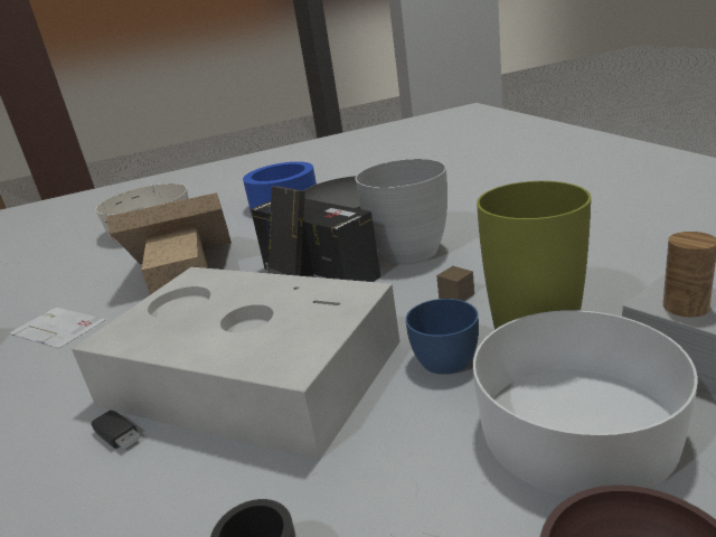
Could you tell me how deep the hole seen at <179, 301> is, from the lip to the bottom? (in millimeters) Approximately 8 mm.
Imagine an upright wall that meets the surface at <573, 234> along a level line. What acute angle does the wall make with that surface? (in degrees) Approximately 1°.
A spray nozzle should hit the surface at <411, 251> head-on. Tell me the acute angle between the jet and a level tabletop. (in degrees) Approximately 20°.
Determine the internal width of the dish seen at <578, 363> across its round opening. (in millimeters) Approximately 118 mm.
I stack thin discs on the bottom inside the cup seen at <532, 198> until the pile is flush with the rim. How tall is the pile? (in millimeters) Approximately 110 mm.
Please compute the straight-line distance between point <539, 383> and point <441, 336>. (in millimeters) Approximately 74 mm.
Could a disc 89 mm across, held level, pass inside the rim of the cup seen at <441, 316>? Nope.
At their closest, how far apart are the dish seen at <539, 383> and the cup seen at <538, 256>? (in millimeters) Approximately 9 mm.
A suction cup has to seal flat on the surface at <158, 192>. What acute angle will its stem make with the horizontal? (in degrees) Approximately 6°.
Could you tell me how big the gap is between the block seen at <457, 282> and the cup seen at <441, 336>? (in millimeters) Approximately 57 mm.
